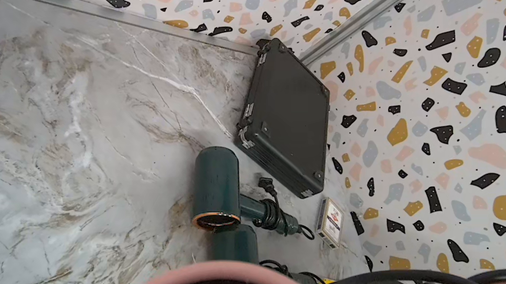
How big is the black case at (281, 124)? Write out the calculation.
Real span: about 29.7 cm
Opposite edges: (278, 181), (286, 46)
Apparent span = sqrt((286 - 278)^2 + (181 - 46)^2) = 135 px
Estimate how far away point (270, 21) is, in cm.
77.8
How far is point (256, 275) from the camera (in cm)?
7.7
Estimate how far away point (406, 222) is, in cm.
80.1
